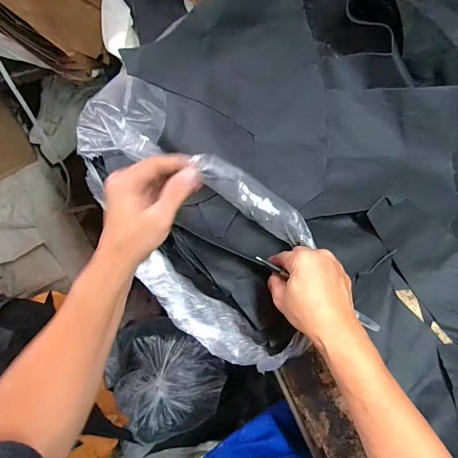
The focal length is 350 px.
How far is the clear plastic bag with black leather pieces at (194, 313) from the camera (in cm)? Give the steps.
Edge pixels: (77, 137), (306, 344)
Physical size ≈ 36.3 cm
Apparent size = √((306 - 77)² + (344 - 137)²) = 309 px
Depth = focal length × physical size / apparent size = 350 × 36.3 / 309 = 41.1 cm
